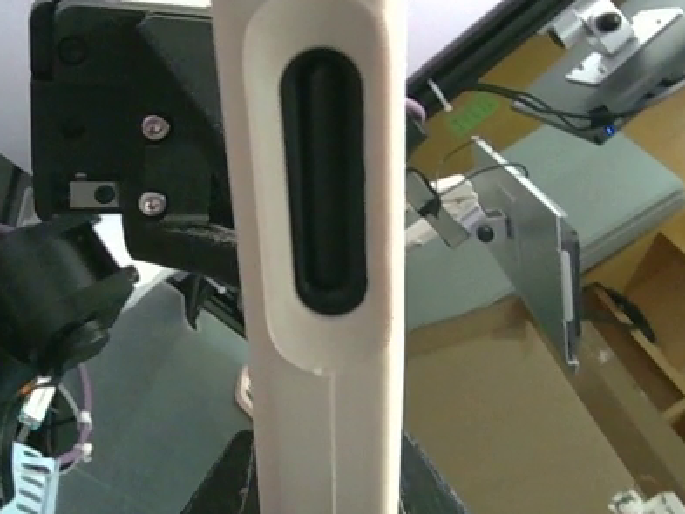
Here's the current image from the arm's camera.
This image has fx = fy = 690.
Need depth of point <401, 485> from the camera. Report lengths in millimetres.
74 millimetres
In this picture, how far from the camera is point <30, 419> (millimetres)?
505 millimetres
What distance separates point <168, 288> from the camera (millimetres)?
815 millimetres
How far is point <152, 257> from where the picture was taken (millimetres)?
179 millimetres
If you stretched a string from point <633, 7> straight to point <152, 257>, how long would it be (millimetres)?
806 millimetres
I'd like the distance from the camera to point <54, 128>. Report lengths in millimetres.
183 millimetres
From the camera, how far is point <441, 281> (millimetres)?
3607 millimetres
